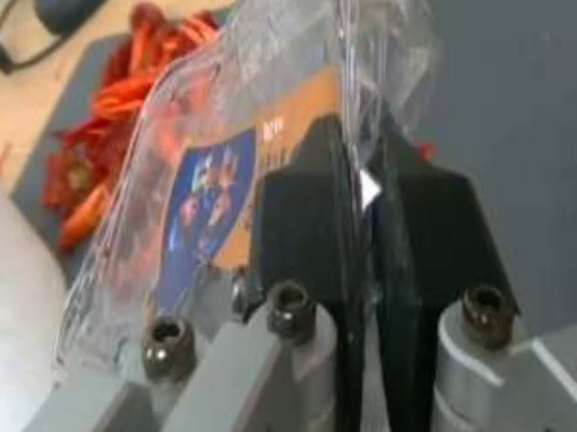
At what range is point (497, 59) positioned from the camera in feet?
1.024

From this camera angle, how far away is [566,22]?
29.8cm

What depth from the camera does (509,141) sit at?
0.943ft

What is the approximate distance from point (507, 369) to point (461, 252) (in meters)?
0.021

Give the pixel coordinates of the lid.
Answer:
(221,185)

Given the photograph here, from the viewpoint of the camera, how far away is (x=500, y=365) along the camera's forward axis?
0.086 m

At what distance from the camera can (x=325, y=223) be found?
107 mm

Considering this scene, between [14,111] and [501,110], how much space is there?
0.506m

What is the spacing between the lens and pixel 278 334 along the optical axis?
0.294ft

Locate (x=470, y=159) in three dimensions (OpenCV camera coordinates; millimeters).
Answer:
(87, -20, 296)

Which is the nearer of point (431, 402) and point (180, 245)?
point (431, 402)

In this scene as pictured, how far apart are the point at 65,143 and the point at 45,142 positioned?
0.093m

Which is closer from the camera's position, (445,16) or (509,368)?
(509,368)

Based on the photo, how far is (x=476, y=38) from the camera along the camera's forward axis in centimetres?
32.6

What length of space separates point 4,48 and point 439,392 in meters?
0.753

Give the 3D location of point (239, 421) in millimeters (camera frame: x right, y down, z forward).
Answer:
(-6, 17, 73)

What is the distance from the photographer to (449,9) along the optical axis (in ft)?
1.139

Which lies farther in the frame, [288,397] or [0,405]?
[0,405]
